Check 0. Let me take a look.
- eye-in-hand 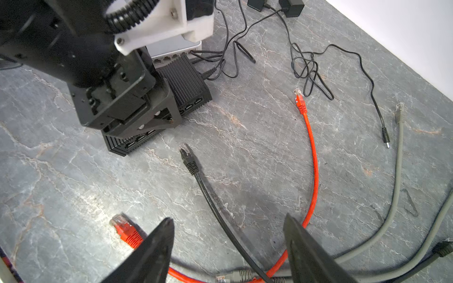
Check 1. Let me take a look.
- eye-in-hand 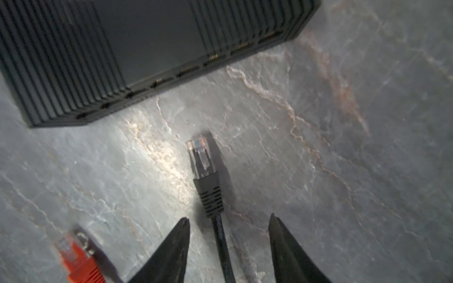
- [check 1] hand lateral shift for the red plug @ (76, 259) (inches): left 3.9
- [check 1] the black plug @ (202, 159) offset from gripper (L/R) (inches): left 0.6
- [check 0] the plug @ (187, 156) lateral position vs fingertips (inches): left 2.2
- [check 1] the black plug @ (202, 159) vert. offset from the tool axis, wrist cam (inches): up 1.4
